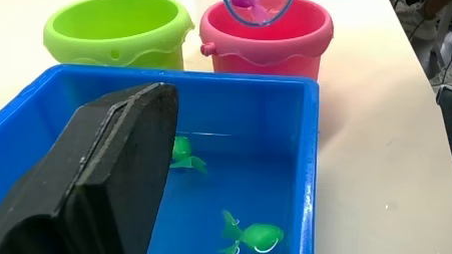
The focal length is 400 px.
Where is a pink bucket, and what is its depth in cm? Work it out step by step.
Location: (286, 47)
Opposite edges: (199, 30), (330, 41)
Span in the image = √((330 - 199)² + (41 - 30)²) = 131 px
Actual span ≈ 10.5 cm
Distance = focal length · actual span / span in the image = 400 · 10.5 / 131 = 32.1 cm
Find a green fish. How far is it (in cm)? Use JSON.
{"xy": [262, 238], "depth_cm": 23.0}
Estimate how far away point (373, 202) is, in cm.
28.8
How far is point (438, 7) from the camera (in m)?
1.60
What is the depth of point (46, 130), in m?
0.27
